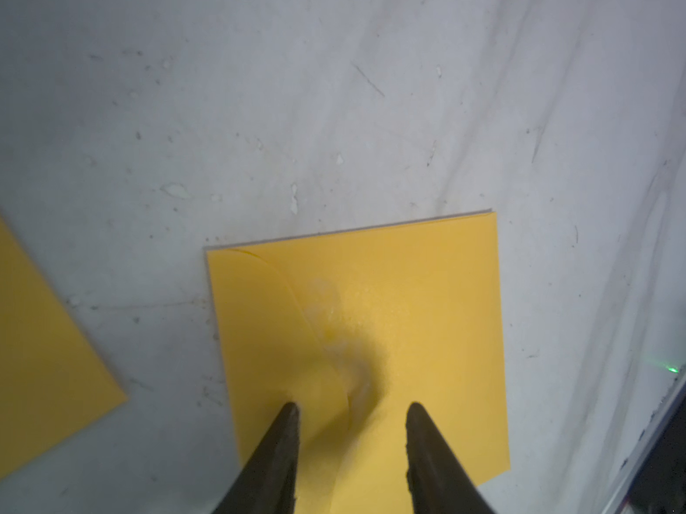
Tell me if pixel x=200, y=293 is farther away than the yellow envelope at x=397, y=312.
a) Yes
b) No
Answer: b
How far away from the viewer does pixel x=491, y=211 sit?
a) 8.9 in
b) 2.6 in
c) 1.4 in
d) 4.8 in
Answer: d
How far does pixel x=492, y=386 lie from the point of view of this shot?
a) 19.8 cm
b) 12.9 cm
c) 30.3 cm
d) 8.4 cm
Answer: b
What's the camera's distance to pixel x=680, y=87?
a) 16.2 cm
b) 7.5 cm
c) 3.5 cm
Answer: a
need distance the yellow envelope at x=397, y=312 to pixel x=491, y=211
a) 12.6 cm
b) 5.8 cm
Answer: b
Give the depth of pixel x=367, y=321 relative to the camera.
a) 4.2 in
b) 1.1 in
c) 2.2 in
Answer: a
